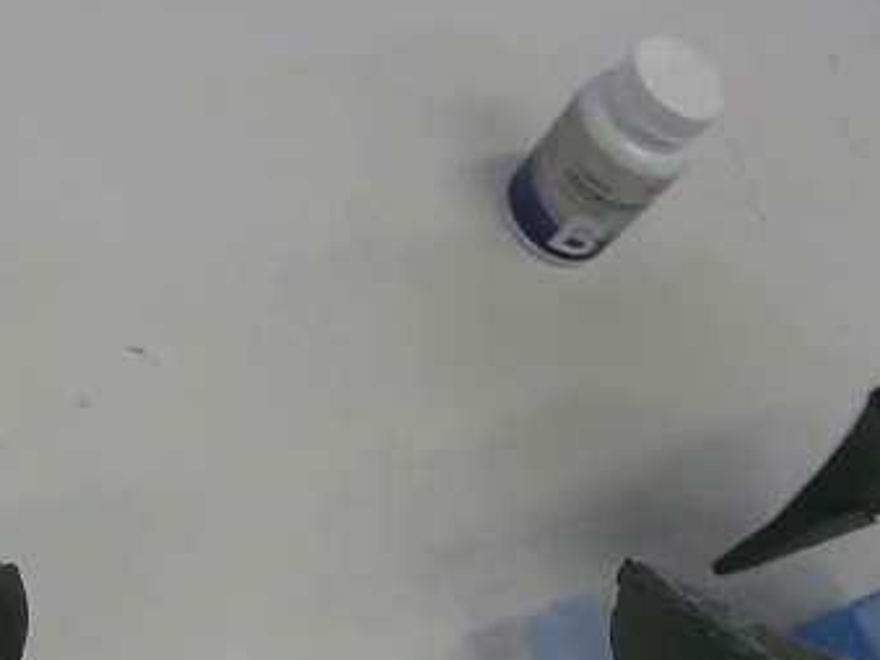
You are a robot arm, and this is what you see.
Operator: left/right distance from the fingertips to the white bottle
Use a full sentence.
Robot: The horizontal offset in the image from the tool tip to the white bottle is 4 inches right.
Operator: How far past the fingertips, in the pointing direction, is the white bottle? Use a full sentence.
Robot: Counting only the direction the gripper points, the white bottle is ahead of the jaw tips by 10 inches.
